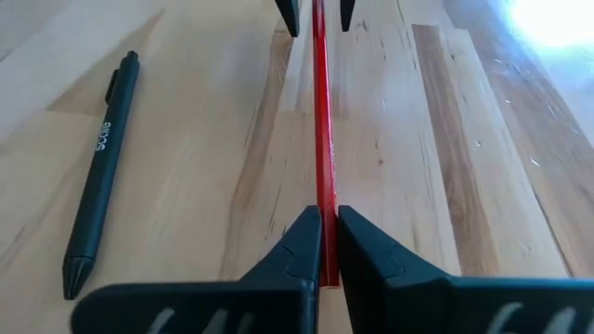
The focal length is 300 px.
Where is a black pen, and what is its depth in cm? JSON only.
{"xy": [85, 237], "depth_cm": 11.5}
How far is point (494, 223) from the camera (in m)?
0.133
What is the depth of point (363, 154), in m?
0.153
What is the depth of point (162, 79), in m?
0.181
